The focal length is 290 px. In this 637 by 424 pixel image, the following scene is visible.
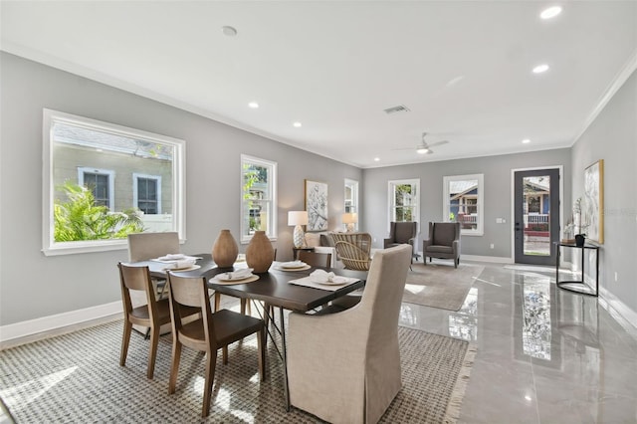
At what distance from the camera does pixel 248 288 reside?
1822 mm

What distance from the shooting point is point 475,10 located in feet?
7.06

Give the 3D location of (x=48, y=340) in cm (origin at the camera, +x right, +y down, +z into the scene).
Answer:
(-251, 120, 273)

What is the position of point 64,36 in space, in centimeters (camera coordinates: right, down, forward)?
(-219, -151, 253)

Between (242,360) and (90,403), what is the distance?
97cm

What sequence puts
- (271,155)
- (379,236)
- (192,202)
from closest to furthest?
1. (192,202)
2. (271,155)
3. (379,236)

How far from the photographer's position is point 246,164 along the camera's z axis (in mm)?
5156

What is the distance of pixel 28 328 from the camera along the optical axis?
2.75 metres

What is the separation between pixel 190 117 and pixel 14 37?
183 cm

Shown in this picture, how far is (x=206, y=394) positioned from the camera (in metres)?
1.71

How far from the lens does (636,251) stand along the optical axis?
9.76 feet

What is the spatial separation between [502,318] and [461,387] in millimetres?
1677

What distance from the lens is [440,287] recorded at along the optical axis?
470cm

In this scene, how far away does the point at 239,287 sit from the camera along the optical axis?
185 centimetres

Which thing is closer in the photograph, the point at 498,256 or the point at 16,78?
the point at 16,78

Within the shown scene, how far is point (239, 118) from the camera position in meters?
4.64

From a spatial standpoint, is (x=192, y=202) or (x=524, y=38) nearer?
(x=524, y=38)

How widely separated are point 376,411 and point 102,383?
1887 millimetres

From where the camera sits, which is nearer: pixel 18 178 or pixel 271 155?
pixel 18 178

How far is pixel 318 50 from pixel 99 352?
329cm

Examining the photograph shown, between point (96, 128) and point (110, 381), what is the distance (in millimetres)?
2640

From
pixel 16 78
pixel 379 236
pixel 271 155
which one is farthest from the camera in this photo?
pixel 379 236

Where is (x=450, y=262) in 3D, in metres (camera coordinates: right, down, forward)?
(3.19, 1.22, 7.11)
